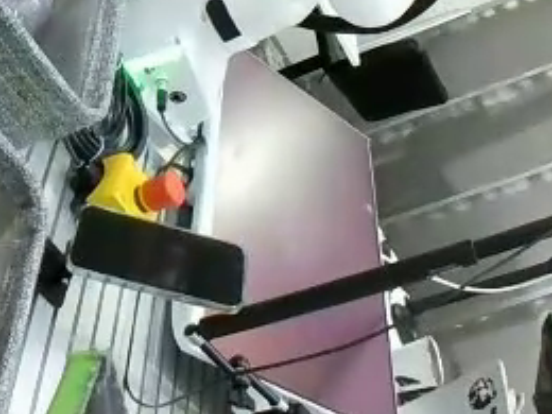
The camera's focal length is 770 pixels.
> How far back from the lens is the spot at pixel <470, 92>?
Approximately 3.56 metres.
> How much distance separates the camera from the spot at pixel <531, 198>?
3.16 metres or so.
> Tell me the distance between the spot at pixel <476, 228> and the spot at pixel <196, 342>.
Close to 2.63 metres.
